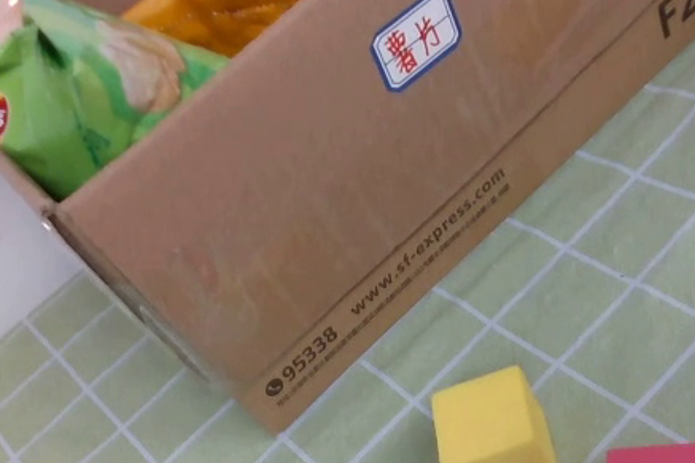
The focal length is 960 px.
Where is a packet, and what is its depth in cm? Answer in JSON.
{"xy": [61, 81], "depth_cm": 34.6}
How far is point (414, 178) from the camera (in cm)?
39.4
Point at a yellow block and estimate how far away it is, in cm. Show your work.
Location: (495, 451)
Edges: (438, 459), (546, 424)
Size in the image = sqrt((546 - 438)**2 + (459 - 424)**2) = 114 px
True size ~ 4.3 cm
Depth = focal length * true size / size in the image = 960 * 4.3 / 114 = 36.2 cm
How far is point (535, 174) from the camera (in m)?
0.44
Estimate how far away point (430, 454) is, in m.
0.39
